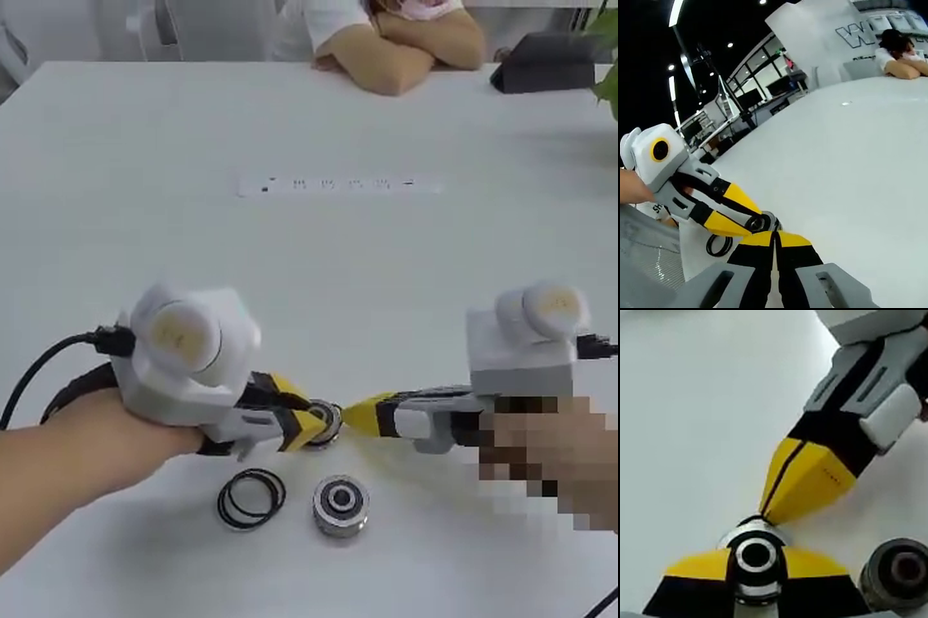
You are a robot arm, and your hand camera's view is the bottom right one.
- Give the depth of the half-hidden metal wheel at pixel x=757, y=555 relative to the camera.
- Close to 13.3 centimetres.
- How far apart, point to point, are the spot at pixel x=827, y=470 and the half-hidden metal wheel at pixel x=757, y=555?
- About 5.4 centimetres apart.
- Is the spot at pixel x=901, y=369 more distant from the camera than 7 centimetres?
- Yep.
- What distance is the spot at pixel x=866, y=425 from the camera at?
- That's 12.3 centimetres.
